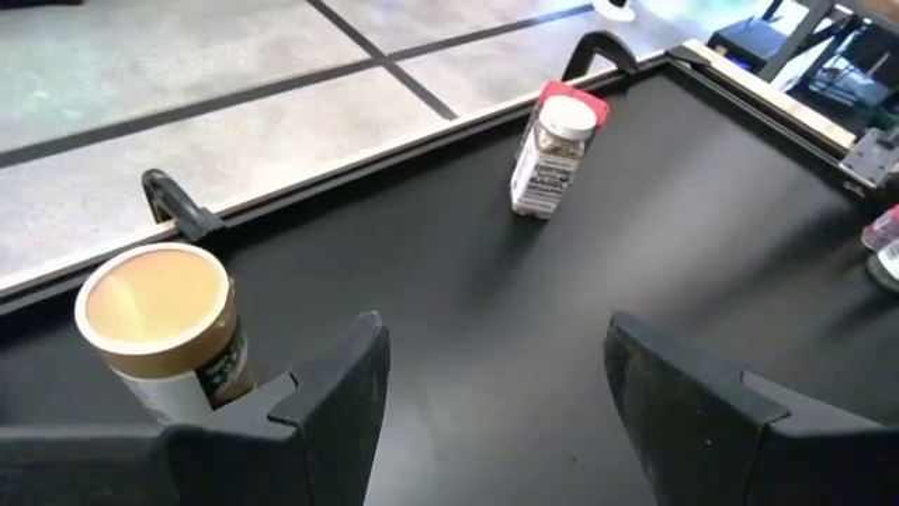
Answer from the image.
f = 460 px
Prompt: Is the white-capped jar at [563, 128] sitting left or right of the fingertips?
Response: right

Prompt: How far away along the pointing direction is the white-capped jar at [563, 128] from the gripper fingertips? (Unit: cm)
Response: 28.4

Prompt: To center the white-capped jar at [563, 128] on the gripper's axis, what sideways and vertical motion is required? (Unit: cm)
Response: right by 7.8; up by 2.9

